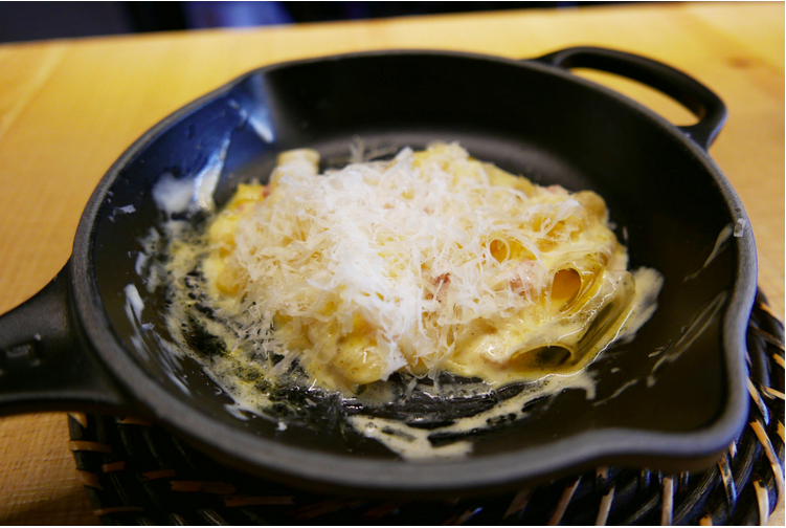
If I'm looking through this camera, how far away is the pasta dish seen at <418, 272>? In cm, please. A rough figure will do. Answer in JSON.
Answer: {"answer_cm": 18}
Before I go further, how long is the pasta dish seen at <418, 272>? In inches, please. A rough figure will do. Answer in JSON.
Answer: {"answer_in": 5}
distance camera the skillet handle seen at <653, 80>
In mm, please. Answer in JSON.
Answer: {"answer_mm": 226}
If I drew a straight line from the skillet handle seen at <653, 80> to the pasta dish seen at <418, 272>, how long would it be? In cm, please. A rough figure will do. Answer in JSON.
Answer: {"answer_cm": 12}
